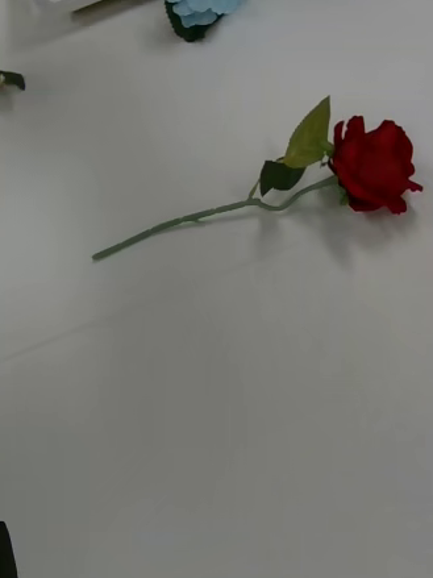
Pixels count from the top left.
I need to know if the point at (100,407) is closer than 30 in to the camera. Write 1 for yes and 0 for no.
1
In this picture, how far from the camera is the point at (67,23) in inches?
29.6 in
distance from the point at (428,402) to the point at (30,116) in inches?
22.5 in
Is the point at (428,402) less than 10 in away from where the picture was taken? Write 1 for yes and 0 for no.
0
